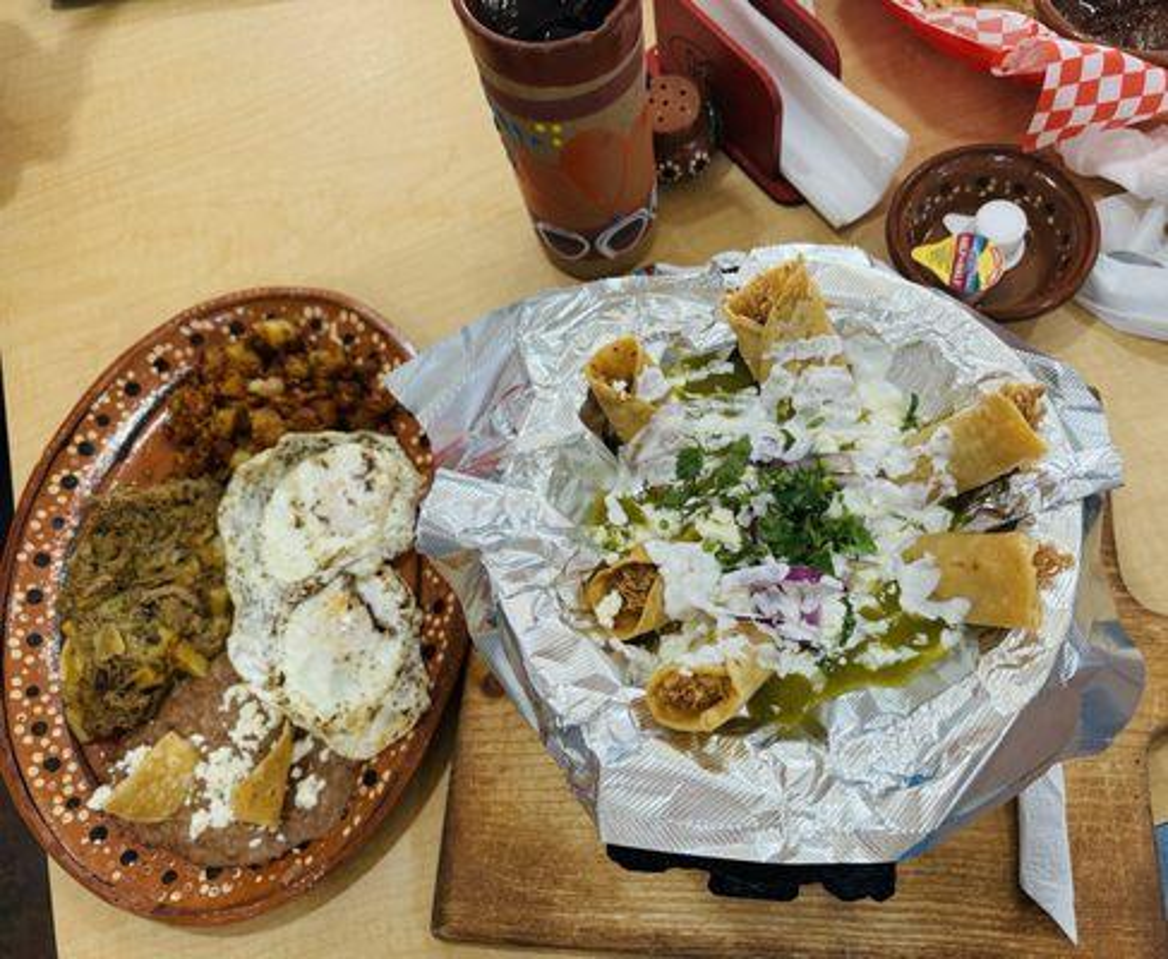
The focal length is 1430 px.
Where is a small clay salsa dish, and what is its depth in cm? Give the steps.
Position in the image: (1018, 185)
Edge pixels: (900, 185), (1094, 260)
Apparent span = √((1094 − 900)² + (260 − 185)²) = 208 px
Real span ≈ 11.1 cm
Distance = focal length × real span ÷ apparent span = 1430 × 11.1 ÷ 208 = 76.3 cm
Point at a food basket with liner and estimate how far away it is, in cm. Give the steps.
Position in the image: (867, 734)
Edge pixels: (392, 382), (1097, 749)
Apparent span = √((1097 − 392)² + (749 − 382)²) = 795 px
Real span ≈ 34.5 cm
Distance = focal length × real span ÷ apparent span = 1430 × 34.5 ÷ 795 = 62.1 cm
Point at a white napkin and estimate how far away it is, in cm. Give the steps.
Position in the image: (1046, 849)
Edge pixels: (1039, 780), (1068, 938)
Apparent span = √((1068 − 1039)² + (938 − 780)²) = 161 px
Real span ≈ 7.5 cm
Distance = focal length × real span ÷ apparent span = 1430 × 7.5 ÷ 161 = 66.6 cm
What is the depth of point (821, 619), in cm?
63.4
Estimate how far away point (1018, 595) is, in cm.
59.0
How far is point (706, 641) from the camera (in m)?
0.633
